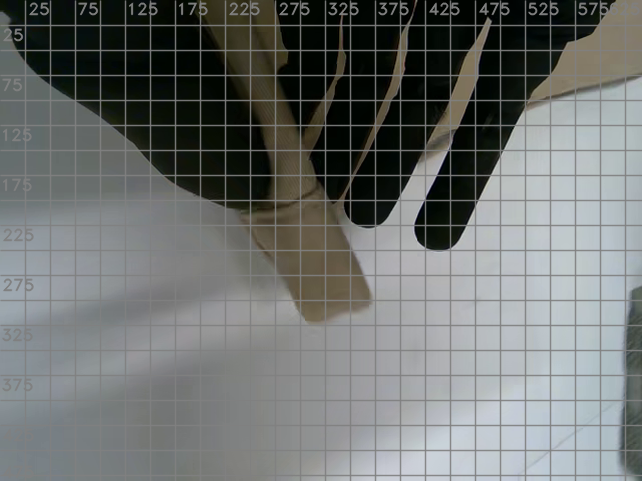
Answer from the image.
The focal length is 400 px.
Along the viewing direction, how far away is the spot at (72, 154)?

14.4 cm.

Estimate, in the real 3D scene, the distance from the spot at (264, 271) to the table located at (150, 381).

6.5 cm.

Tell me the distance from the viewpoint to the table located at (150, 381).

16.1 cm.

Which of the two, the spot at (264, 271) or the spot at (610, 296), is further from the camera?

The spot at (610, 296).

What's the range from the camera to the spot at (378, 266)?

20.8 cm.

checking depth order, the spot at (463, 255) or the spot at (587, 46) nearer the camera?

The spot at (463, 255).

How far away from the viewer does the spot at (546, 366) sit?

27.9 cm.

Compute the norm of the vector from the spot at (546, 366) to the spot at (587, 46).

23.2 cm.

